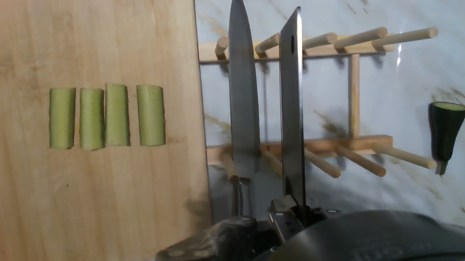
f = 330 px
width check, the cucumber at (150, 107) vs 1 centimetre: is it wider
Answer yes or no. yes
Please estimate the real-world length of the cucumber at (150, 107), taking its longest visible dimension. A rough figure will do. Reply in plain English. I'd put the cucumber at (150, 107) at 6 centimetres.
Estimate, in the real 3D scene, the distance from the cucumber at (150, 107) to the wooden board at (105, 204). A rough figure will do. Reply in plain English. That's roughly 12 centimetres.
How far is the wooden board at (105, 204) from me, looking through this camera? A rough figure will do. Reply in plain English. It's about 35 centimetres away.
